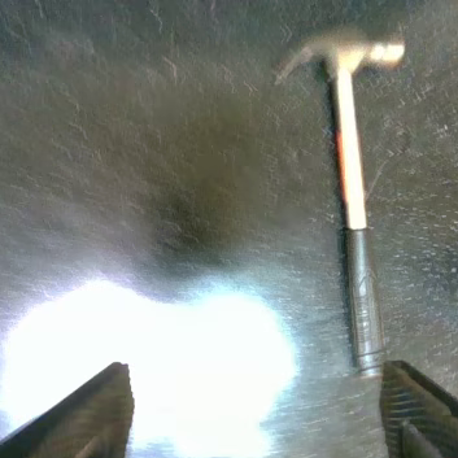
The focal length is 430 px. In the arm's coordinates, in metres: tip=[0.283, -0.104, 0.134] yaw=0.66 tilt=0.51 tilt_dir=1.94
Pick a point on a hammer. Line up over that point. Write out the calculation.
Hammer: at (350, 195)
Where the gripper would land: (221, 294)
Offset right in the image ≈ 0.069 m
Offset up in the image ≈ 0.054 m
Image right, in the arm's axes = (cos(yaw), sin(yaw)) = (cos(0.66), sin(0.66)) = (0.790, 0.613)
Image up, in the arm's axes = (-sin(yaw), cos(yaw)) = (-0.613, 0.790)
Move = offset right · image right + offset up · image up = 0.069 · (0.790, 0.613) + 0.054 · (-0.613, 0.790) = (0.021, 0.085) m
New position = tip + move = (0.283, -0.104) + (0.021, 0.085) = (0.304, -0.019) m
Distance to move = √(0.021² + 0.085²) = 0.088 m
Already lined up (within 0.02 m)? 0.088 ≥ 0.02, so no
